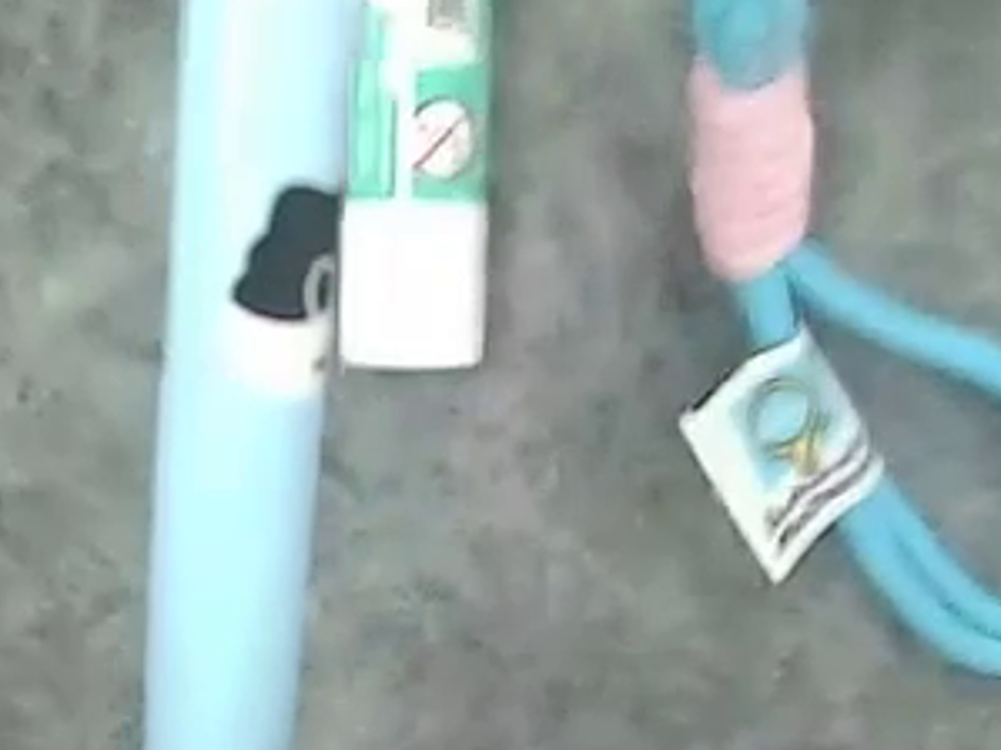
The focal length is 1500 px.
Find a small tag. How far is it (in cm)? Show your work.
Position in the image: (785, 446)
Edges: (733, 370), (832, 524)
Size in pixels = sqrt((832 - 733)**2 + (524 - 370)**2) = 183 px
Physical size ~ 2.9 cm
Depth = focal length * physical size / size in pixels = 1500 * 2.9 / 183 = 23.8 cm
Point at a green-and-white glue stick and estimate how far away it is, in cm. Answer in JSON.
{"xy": [426, 75], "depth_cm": 20.0}
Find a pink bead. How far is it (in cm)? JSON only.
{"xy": [744, 159], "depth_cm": 20.5}
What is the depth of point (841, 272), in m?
0.224
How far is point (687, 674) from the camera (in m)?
0.234
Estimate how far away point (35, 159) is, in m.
0.205
